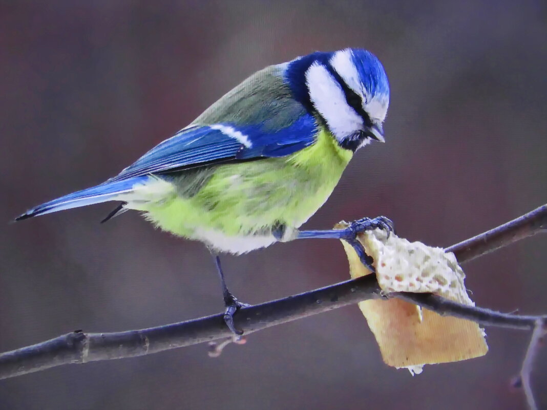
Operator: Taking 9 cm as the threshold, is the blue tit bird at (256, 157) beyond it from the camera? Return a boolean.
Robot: true
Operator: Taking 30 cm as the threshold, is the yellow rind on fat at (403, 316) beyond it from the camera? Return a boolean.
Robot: false
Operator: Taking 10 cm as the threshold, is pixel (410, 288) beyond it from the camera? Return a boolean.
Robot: true
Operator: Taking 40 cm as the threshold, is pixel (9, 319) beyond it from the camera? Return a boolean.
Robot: false
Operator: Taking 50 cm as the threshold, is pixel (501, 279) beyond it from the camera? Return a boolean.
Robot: false
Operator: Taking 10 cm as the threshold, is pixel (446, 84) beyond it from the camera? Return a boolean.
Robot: true
